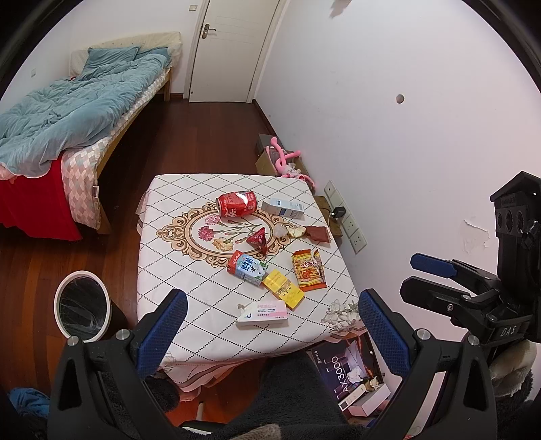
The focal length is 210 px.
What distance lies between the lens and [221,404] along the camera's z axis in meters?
0.569

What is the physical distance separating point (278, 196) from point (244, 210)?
175mm

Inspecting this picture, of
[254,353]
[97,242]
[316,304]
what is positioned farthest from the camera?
[97,242]

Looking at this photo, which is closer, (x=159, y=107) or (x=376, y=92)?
(x=376, y=92)

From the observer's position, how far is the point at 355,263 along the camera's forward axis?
3.153 feet

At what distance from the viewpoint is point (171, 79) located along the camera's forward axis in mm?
1780

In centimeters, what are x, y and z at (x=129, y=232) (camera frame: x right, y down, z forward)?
(-73.6, 1.2, 88.7)

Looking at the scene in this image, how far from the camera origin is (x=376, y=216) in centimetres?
84.0

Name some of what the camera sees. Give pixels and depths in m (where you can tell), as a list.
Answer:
- red wrapper [257,237]: 0.530 m
- white-rimmed bin [82,306]
- yellow packet [283,288]: 0.479 m
- white door [233,47]
- pink toy [286,164]: 1.348 m
- white-blue carton [282,208]: 0.623 m

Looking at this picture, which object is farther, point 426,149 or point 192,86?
point 192,86

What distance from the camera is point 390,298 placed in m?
0.762

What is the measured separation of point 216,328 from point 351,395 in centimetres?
75.1

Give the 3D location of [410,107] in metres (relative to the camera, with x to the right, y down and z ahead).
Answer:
(0.551, -0.487, 0.580)

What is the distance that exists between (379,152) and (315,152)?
0.524 m

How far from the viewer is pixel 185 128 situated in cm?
161.2

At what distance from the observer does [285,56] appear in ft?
4.903

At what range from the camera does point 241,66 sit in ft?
6.279

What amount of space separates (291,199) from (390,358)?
25.84 inches
